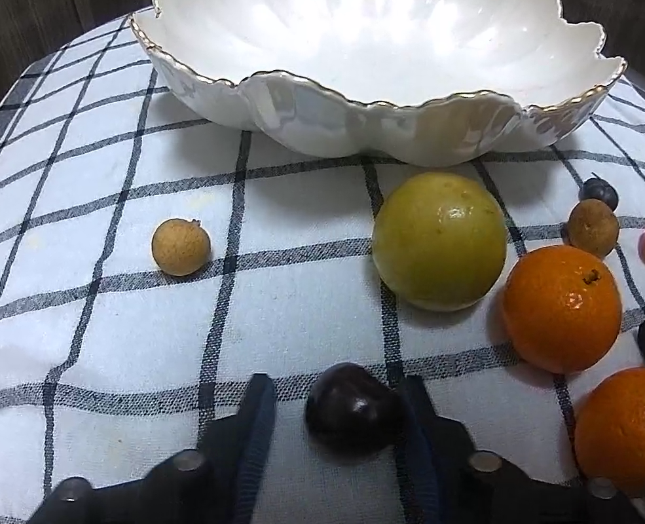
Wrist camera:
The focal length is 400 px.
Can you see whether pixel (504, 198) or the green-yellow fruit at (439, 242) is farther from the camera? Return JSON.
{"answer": "pixel (504, 198)"}
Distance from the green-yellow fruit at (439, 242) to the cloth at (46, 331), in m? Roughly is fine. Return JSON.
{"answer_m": 0.15}
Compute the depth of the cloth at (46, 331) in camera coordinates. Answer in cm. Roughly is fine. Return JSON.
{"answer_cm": 14}
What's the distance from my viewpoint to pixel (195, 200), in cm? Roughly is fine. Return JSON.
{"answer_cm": 18}
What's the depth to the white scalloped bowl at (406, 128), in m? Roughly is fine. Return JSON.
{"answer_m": 0.13}
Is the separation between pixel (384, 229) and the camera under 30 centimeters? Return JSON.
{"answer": true}
